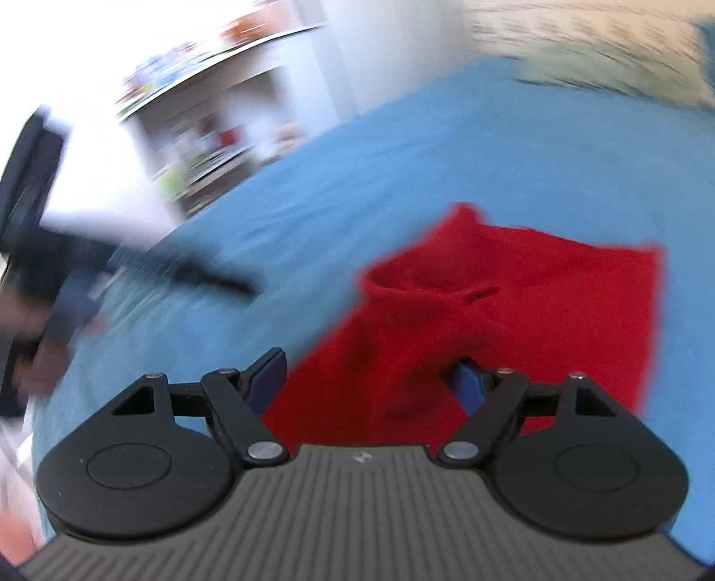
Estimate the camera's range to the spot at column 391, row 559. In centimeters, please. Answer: 3.5
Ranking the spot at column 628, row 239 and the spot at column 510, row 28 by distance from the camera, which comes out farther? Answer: spot at column 510, row 28
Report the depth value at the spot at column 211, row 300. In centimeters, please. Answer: 39.2
